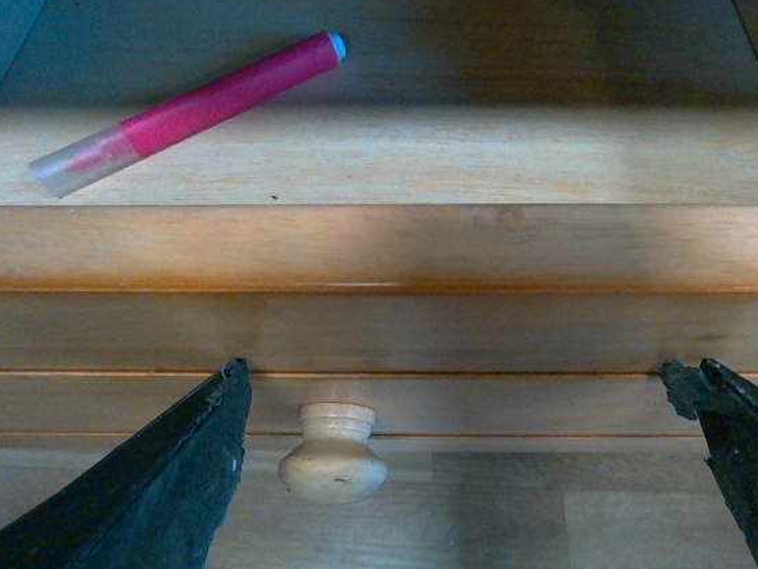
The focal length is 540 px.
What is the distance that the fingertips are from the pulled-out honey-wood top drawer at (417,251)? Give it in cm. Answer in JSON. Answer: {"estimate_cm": 3.6}
